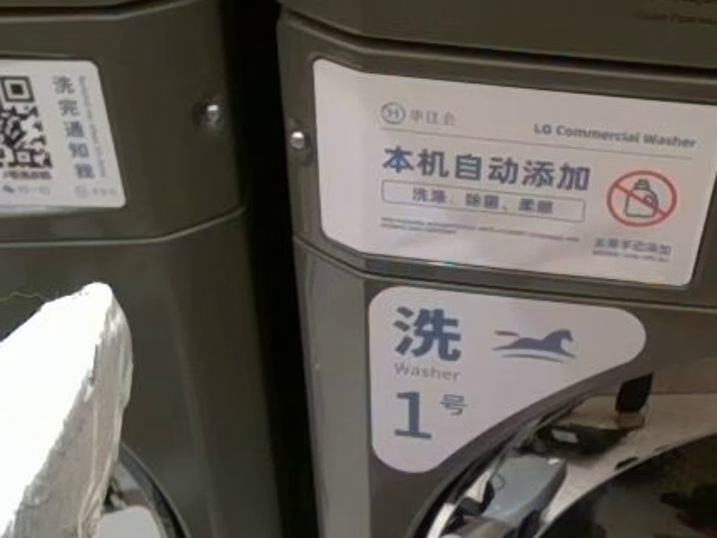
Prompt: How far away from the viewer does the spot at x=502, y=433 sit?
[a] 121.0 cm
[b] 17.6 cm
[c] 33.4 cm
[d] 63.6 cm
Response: [d] 63.6 cm

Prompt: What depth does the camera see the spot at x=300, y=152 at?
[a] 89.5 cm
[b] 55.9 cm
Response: [b] 55.9 cm

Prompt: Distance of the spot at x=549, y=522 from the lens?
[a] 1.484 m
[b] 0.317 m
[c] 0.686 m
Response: [c] 0.686 m

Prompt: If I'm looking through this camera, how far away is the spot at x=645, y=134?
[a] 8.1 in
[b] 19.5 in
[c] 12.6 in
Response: [b] 19.5 in

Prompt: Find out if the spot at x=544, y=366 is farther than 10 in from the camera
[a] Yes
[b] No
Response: [a] Yes

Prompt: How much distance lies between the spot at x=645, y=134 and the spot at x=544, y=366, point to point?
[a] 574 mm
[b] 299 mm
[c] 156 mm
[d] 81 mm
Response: [c] 156 mm

